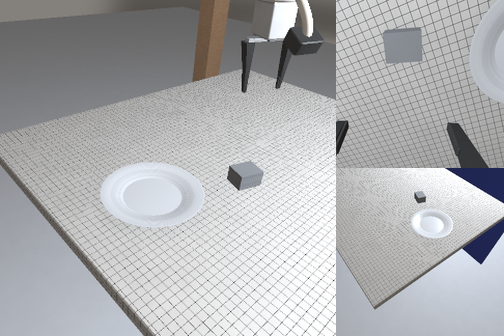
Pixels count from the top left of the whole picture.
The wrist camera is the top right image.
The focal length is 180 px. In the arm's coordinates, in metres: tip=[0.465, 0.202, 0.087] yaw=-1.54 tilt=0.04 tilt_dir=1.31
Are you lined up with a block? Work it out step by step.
Block: pixel (402, 45)
Where the gripper would land: (403, 54)
Error right in the image ≈ -0.002 m
Error up in the image ≈ 0.013 m
Image right, in the arm's axes = (cos(yaw), sin(yaw)) = (cos(-1.54), sin(-1.54)) = (0.031, -1.000)
Image up, in the arm's axes = (-sin(yaw), cos(yaw)) = (1.000, 0.031)
Move = error right × image right + error up × image up = -0.002 × (0.031, -1.000) + 0.013 × (1.000, 0.031) = (0.013, 0.002) m
New position = tip + move = (0.465, 0.202) + (0.013, 0.002) = (0.478, 0.204) m
Distance to move = √(0.013² + 0.002²) = 0.013 m
Lined up (within 0.02 m)? 0.013 < 0.02, so yes
